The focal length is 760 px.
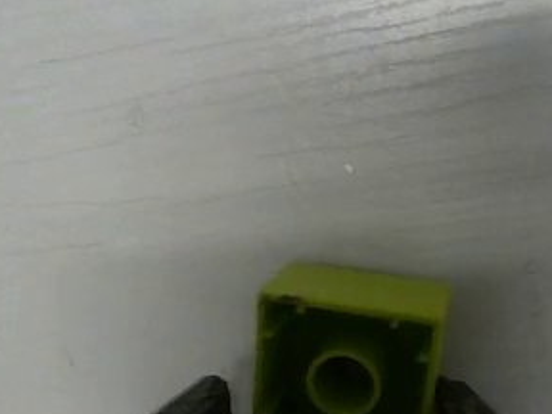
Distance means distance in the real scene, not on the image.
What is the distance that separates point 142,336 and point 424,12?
0.087 meters

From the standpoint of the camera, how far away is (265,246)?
0.492 feet

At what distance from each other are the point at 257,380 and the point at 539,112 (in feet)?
0.222

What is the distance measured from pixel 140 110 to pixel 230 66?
20 mm

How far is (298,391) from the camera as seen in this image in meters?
0.140

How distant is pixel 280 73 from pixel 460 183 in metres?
0.038

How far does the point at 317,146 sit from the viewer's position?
0.143 m

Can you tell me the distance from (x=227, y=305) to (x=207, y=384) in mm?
21

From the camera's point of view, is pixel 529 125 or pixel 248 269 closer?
pixel 529 125

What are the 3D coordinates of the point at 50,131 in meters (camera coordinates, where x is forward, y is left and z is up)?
(0.159, 0.044, 0.015)

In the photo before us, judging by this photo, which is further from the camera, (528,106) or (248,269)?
(248,269)

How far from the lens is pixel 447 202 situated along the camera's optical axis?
0.137 meters

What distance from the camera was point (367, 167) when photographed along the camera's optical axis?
141mm

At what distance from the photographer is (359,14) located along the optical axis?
136mm

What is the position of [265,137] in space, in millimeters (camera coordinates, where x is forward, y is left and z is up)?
(146, 2, 13)

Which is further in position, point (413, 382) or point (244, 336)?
point (244, 336)

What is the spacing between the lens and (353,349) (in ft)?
0.413

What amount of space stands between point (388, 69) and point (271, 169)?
0.094ft

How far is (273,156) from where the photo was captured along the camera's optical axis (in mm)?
146

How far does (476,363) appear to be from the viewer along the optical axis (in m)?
0.141

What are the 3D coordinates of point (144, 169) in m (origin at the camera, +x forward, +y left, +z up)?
(0.155, 0.025, 0.007)
